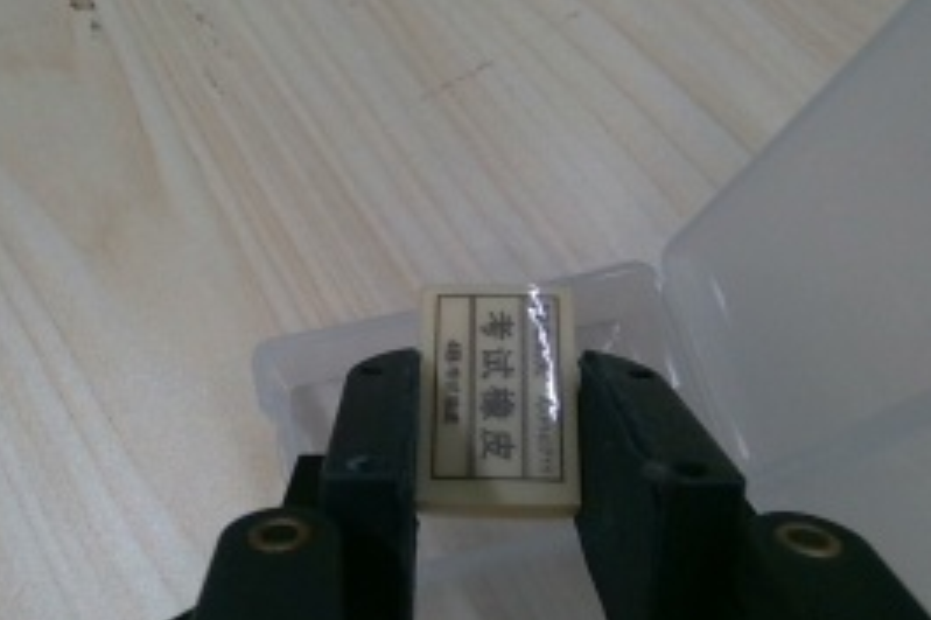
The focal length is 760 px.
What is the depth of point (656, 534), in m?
0.069
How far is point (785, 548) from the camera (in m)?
0.065
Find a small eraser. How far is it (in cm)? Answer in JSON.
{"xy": [498, 397], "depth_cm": 8.8}
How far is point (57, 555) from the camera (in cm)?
13.7
